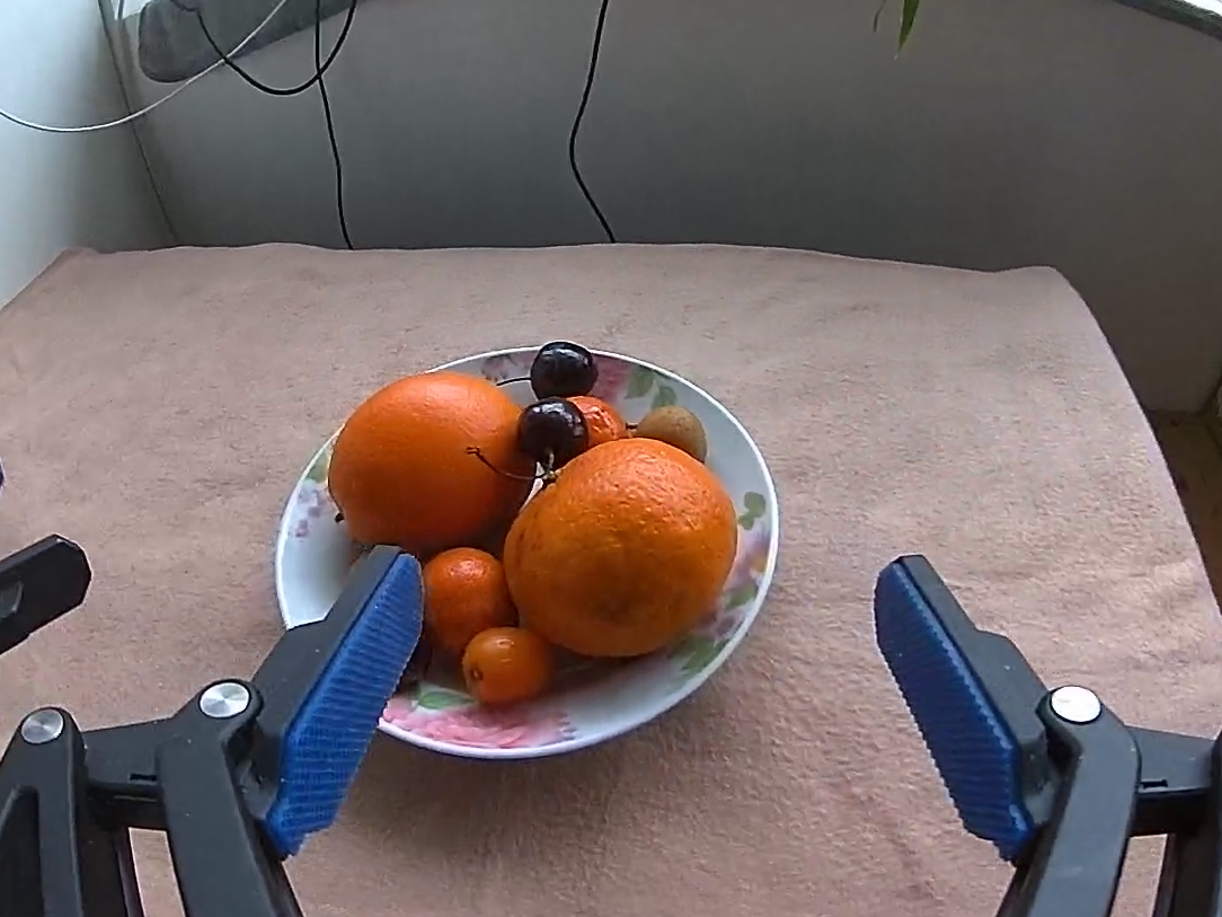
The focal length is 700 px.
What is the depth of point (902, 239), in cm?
54.1
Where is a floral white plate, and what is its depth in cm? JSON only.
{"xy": [595, 701], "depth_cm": 18.9}
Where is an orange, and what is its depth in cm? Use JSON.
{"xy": [621, 553], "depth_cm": 18.1}
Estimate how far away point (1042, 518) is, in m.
0.26
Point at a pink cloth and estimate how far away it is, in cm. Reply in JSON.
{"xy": [727, 915], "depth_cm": 15.4}
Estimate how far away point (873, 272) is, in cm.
39.7
